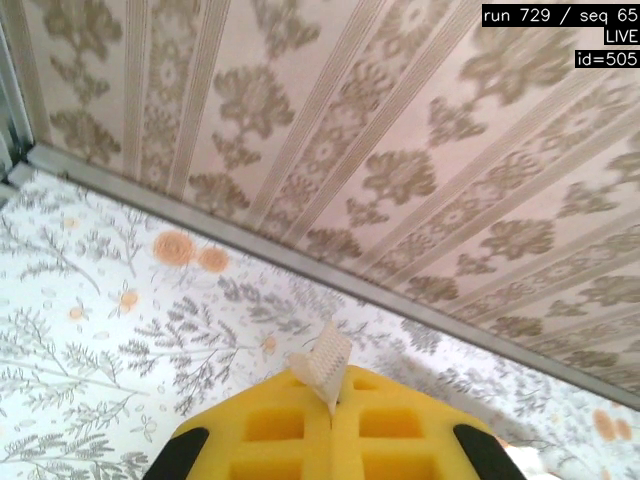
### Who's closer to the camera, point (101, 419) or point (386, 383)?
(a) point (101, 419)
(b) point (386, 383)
b

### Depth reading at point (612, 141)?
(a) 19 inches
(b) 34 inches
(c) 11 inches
c

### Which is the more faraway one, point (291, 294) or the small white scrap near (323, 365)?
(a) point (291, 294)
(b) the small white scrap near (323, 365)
a

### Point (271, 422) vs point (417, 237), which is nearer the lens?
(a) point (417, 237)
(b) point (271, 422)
b

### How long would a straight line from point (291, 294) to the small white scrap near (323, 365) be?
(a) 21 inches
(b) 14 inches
b

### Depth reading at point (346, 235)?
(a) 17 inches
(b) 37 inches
a

